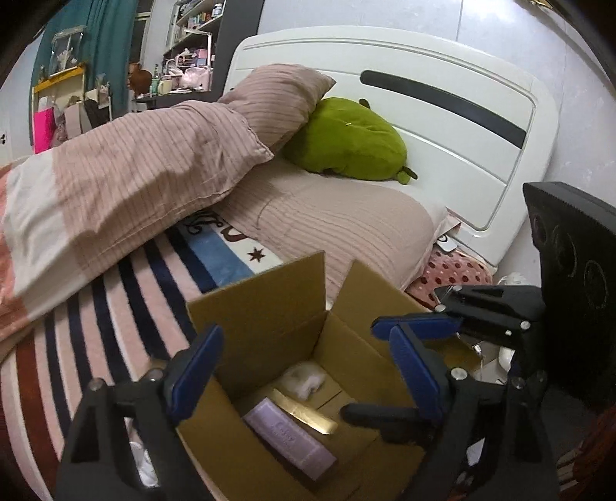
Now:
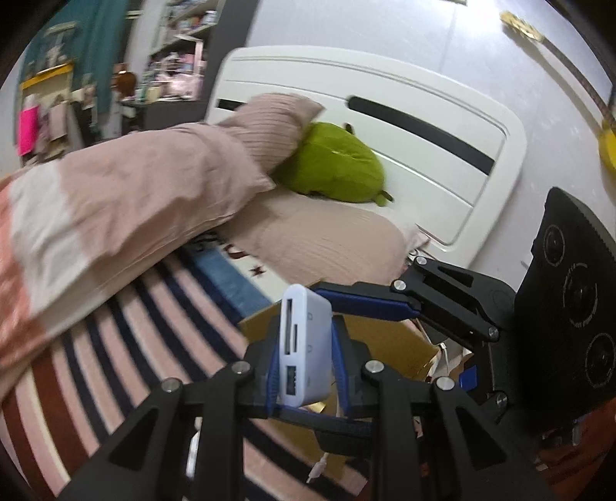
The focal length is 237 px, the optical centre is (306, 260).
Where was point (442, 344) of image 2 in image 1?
[476, 347]
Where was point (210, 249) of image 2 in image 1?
[207, 232]
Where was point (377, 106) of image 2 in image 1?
[394, 78]
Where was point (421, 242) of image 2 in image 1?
[451, 226]
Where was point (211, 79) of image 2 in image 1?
[223, 70]
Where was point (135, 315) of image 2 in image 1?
[116, 300]
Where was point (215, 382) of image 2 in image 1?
on the gripper
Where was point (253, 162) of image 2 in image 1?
[251, 133]
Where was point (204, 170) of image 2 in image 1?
[197, 143]
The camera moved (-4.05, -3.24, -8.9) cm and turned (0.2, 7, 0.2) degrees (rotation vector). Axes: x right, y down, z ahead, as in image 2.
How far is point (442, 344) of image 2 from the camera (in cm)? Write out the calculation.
Match in image 1: (476, 347)
Lens distortion: too large to triangulate
Estimated depth ≈ 45.9 cm
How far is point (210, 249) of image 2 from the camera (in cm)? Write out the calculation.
Match in image 1: (207, 232)
Lens distortion: too large to triangulate
Estimated depth ≈ 54.3 cm
